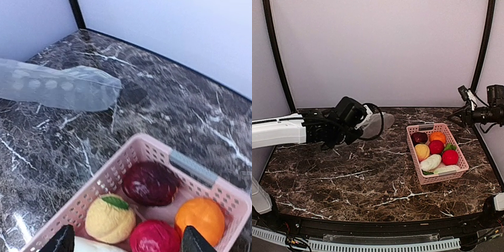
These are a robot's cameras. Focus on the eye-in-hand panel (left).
1. What depth would a depth sensor at the camera report for the grey handle seen at (x=193, y=168)?
Roughly 27.4 centimeters
2. Depth of the spot at (x=247, y=9) from the viewer?
Roughly 32.6 centimeters
3. How far back from the lens is the spot at (x=114, y=242)?
Roughly 26.6 centimeters
